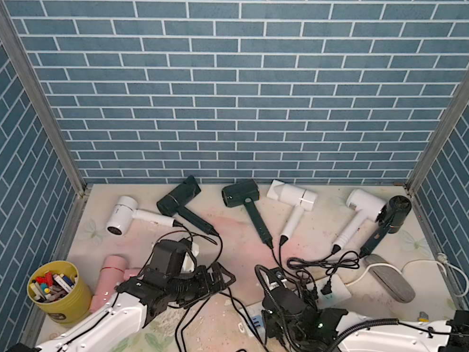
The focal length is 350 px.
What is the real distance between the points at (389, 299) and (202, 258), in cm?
53.5
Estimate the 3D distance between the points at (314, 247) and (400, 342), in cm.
56.5
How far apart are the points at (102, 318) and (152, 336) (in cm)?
39.1
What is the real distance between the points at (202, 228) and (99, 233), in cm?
32.5
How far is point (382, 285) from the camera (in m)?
0.976
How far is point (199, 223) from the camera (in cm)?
109.8
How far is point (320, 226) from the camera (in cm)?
112.4
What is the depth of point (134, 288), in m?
0.626
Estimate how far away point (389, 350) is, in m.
0.526
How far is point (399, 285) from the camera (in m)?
0.961
